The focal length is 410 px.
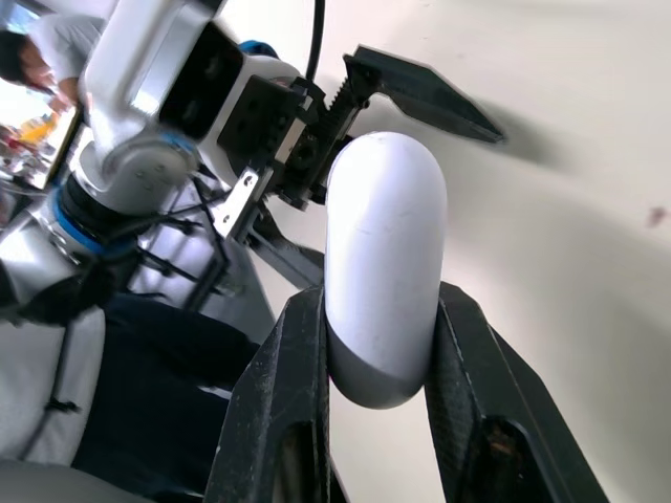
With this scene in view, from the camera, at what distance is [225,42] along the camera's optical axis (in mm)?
141

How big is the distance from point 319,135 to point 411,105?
0.044 metres

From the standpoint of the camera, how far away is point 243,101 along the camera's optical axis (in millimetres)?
168

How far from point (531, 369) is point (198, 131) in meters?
0.141

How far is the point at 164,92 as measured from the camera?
0.124 meters

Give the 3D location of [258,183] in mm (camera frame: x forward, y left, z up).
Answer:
(171, 33, 29)

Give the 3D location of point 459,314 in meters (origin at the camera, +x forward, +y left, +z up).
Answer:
(0.074, -0.022, -0.011)

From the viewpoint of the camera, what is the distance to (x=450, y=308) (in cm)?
7.6

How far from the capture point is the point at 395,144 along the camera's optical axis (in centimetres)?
7.2

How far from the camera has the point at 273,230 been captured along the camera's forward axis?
18.5 centimetres

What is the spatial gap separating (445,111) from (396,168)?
9.9 cm

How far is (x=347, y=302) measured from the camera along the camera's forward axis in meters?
0.071

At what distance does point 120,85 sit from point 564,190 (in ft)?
0.514

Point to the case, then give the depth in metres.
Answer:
(387, 263), 0.069 metres

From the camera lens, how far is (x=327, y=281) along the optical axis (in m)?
0.076

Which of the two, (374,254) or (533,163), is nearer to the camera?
(374,254)

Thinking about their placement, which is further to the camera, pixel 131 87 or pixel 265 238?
pixel 265 238

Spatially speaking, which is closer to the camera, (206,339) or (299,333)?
(299,333)
